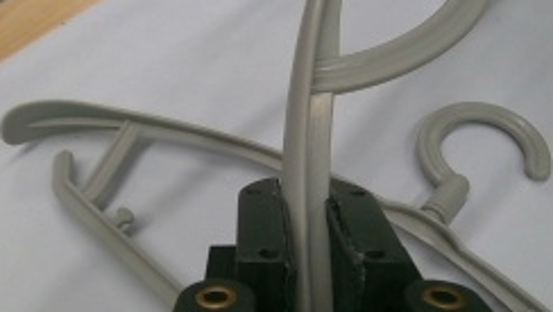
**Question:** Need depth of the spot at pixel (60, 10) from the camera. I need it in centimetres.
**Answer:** 38.0 centimetres.

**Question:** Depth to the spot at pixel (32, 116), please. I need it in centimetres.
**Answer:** 26.5 centimetres.

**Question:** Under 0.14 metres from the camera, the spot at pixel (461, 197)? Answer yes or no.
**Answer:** No.

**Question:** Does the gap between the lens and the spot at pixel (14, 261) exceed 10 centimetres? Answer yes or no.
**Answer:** Yes.

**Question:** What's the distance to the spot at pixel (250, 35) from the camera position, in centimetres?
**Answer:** 31.9 centimetres.

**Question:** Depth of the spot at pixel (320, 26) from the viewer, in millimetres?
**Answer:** 118 millimetres.

